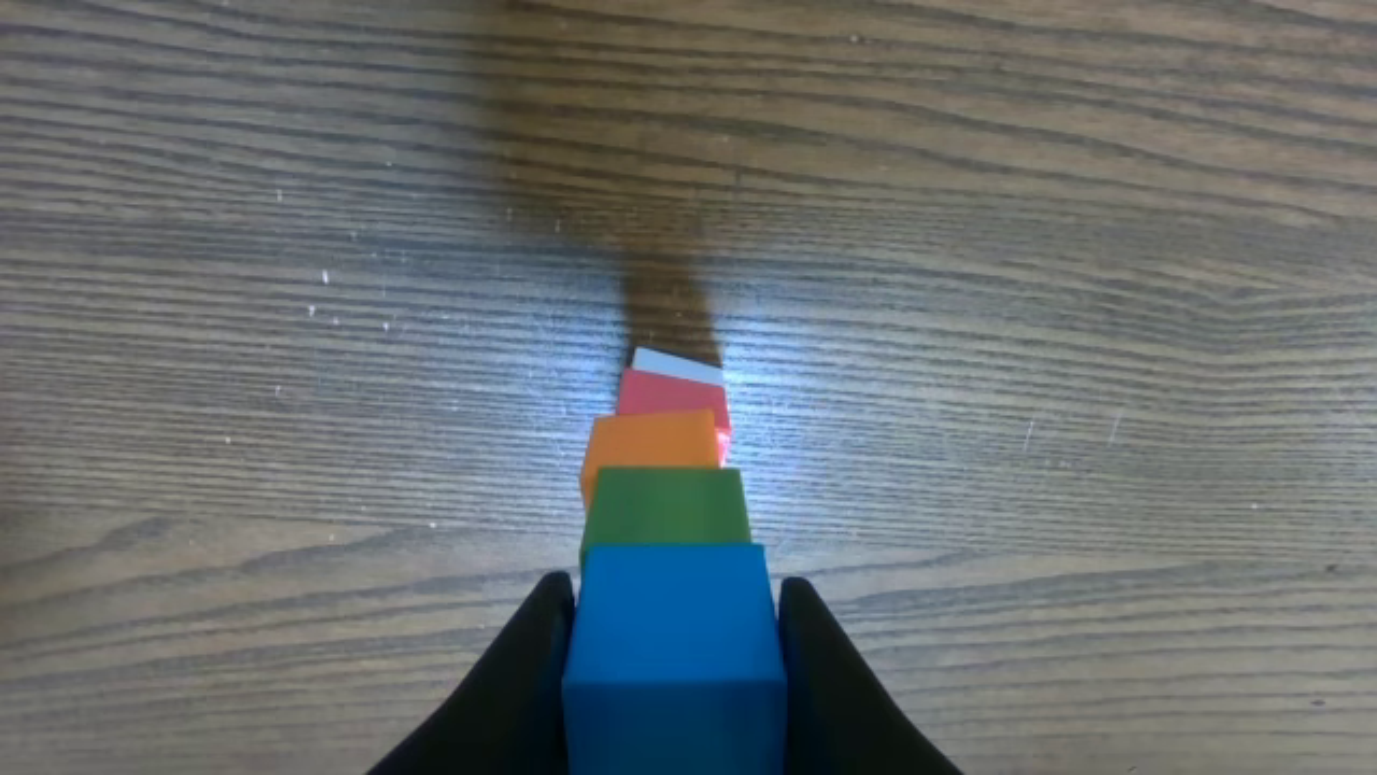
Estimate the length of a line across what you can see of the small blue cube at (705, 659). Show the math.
Actual size ≈ 2.4 cm
Edges: (569, 659), (782, 659)
Size in the image = 782 - 569 = 213 px
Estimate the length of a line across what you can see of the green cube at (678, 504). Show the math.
Actual size ≈ 2.6 cm
Edges: (589, 517), (742, 495)
Size in the image = √((742 - 589)² + (517 - 495)²) = 155 px
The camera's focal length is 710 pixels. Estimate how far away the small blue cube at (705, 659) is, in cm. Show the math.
Distance = focal length × actual size / size in the image = 710 × 2.4 / 213 = 8.0 cm
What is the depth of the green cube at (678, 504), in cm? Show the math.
Distance = focal length × actual size / size in the image = 710 × 2.6 / 155 = 11.9 cm
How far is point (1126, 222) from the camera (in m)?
0.190
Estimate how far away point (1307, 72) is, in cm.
18.0
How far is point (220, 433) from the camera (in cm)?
21.0
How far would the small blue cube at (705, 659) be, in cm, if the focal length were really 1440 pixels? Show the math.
Distance = focal length × actual size / size in the image = 1440 × 2.4 / 213 = 16.2 cm
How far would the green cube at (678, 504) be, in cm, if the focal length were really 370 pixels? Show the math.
Distance = focal length × actual size / size in the image = 370 × 2.6 / 155 = 6.2 cm
